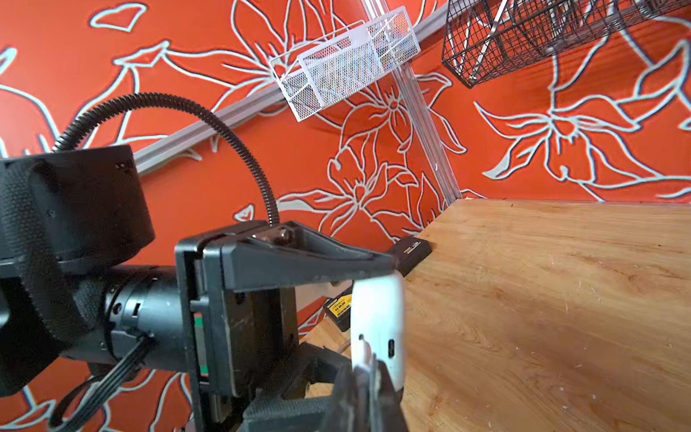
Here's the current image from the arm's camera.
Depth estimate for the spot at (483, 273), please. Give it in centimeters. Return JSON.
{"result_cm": 51.1}

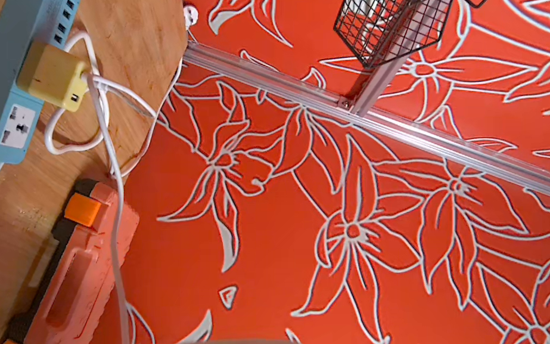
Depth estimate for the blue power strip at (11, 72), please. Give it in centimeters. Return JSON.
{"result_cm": 29.9}

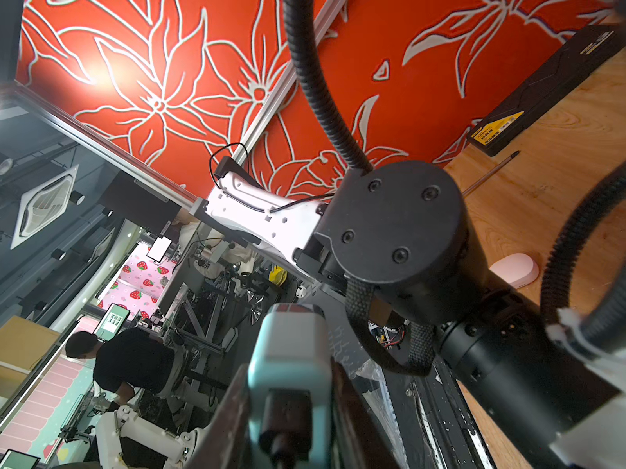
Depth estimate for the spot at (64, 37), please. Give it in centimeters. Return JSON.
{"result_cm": 51.4}

